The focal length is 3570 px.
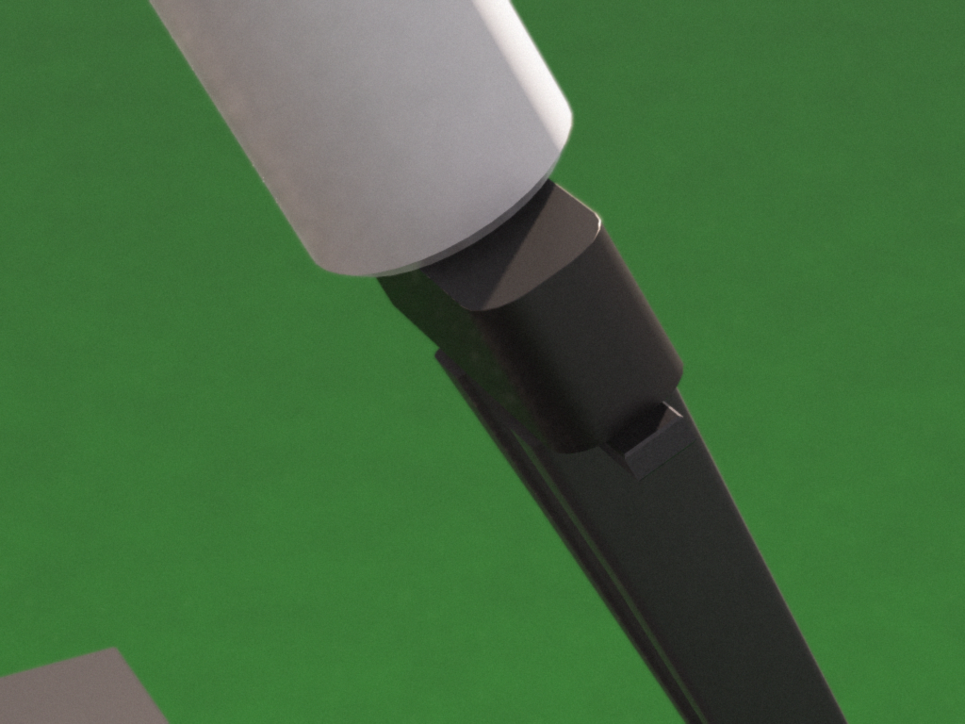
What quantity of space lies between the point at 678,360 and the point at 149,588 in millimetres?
2048

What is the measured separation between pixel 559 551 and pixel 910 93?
2.755 feet

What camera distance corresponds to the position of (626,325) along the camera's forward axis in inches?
23.14

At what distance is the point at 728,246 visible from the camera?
10.095 ft

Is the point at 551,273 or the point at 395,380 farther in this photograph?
the point at 395,380

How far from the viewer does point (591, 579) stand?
0.674m

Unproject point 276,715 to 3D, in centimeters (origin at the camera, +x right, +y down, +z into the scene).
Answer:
(-14.4, 24.6, 249.3)

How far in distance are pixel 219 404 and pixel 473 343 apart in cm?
224.9

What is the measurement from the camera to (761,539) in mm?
2692

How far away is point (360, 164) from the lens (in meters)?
0.590

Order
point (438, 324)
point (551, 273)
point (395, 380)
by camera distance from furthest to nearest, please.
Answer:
point (395, 380)
point (438, 324)
point (551, 273)

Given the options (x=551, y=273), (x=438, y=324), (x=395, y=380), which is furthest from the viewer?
(x=395, y=380)

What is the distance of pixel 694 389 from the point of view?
287.4cm

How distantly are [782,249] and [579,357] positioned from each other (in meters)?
2.502

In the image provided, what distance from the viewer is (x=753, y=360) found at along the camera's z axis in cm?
291.5

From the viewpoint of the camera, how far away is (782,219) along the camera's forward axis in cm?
312.1

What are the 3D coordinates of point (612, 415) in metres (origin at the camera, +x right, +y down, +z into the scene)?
(0.021, 0.009, 0.592)

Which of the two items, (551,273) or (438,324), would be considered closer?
(551,273)

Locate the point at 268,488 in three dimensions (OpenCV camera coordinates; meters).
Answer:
(-0.164, 0.097, 2.738)

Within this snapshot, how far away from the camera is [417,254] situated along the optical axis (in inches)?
23.56

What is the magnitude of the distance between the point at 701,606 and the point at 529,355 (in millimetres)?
81

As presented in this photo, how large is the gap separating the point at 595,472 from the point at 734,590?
0.135 ft

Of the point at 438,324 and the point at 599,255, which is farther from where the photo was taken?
the point at 438,324
